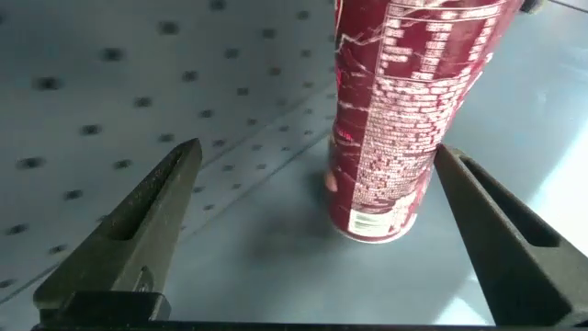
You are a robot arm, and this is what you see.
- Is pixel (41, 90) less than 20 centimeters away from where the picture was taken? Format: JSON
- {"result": true}
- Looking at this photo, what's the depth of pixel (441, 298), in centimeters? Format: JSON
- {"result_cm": 18.8}
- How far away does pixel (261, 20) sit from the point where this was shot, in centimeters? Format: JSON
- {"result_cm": 14.3}
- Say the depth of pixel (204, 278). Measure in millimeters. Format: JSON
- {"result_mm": 196}
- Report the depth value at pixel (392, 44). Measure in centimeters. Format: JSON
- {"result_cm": 9.6}
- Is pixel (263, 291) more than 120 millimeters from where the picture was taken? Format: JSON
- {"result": true}
